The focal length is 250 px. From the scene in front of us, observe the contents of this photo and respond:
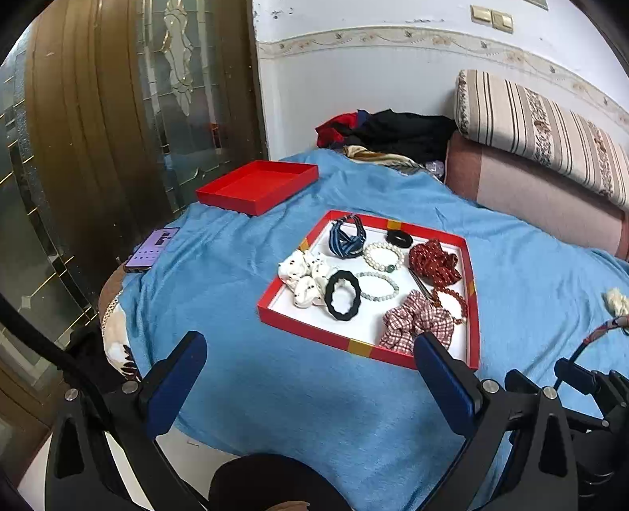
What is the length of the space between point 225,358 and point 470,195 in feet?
2.364

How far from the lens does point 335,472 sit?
0.510 ft

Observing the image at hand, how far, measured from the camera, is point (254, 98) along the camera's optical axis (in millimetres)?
967

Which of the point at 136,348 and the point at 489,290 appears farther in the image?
the point at 489,290

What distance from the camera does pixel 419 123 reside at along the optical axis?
27.72 inches

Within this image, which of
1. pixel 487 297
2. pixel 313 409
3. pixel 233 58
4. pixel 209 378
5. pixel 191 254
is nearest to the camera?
pixel 313 409

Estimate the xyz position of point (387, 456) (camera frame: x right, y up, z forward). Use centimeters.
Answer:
(6.7, -18.1, 16.0)

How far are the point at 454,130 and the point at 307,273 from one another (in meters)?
0.749

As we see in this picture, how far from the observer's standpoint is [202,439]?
19.1cm

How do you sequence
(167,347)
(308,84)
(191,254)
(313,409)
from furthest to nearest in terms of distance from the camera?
(308,84), (191,254), (167,347), (313,409)

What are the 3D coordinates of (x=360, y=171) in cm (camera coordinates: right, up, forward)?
(12.7, 23.0, 64.2)

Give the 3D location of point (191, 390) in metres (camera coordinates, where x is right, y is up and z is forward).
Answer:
(-0.138, -0.152, 0.221)

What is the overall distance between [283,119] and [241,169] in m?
0.611

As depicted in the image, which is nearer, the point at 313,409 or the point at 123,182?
the point at 313,409

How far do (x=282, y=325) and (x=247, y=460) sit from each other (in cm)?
15.9

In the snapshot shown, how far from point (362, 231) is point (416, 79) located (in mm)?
761

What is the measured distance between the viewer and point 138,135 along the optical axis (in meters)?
0.585

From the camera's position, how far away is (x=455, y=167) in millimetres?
612

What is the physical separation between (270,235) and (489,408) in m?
0.424

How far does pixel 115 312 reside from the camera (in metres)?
0.320

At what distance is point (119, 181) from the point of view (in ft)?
1.898

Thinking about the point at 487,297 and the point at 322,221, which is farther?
the point at 322,221

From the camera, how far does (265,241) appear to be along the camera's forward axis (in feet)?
1.406
